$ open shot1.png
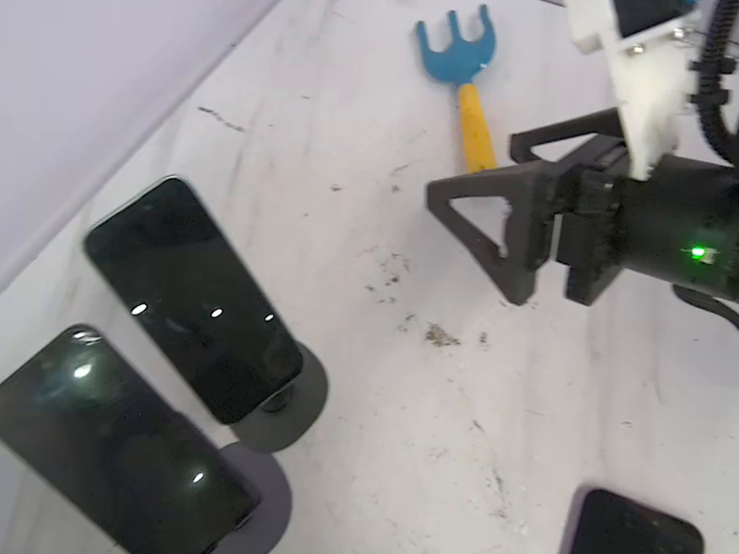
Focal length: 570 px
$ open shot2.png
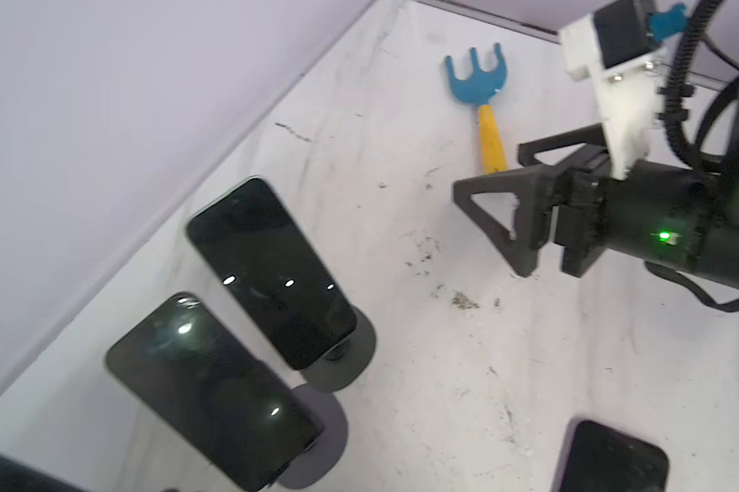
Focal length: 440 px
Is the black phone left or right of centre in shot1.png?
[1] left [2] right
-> [1] left
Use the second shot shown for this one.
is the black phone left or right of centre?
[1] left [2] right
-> [1] left
